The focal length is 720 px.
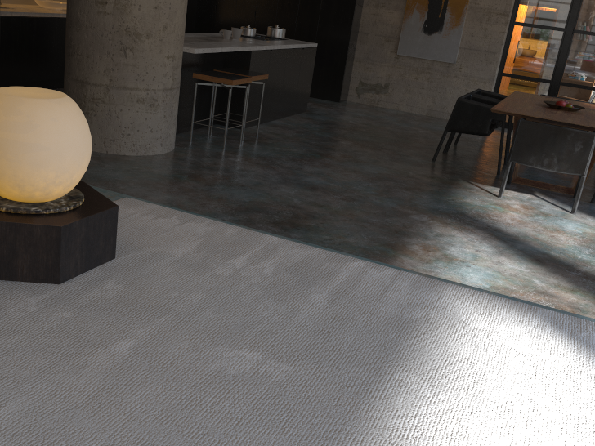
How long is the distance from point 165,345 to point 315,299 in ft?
2.47

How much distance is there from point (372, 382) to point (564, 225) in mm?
4578

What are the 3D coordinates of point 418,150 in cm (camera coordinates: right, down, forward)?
(143, -86, 876)

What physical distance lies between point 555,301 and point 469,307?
176 centimetres

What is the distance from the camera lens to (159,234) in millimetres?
3335

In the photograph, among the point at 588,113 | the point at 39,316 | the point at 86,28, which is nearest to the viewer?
the point at 39,316

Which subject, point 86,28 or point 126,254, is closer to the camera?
point 126,254

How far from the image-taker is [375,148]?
8.53 meters

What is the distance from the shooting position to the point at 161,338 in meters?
2.37

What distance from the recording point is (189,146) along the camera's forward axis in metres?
7.26

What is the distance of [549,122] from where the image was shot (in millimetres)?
7527

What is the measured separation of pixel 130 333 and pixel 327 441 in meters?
0.79

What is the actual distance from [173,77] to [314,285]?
4169 mm

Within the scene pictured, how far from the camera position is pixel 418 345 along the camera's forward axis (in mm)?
2612

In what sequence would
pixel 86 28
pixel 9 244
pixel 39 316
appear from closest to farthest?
pixel 39 316 → pixel 9 244 → pixel 86 28

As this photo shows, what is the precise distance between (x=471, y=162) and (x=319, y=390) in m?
6.68

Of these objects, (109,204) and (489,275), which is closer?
(109,204)

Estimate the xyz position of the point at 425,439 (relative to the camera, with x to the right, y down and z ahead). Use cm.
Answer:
(36, 61, 204)

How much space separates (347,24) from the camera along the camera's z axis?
11.5 metres

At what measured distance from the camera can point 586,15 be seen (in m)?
10.9

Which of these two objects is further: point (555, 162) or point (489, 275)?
point (555, 162)

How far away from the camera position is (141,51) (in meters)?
6.32

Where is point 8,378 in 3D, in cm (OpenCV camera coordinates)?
(-82, 44, 201)
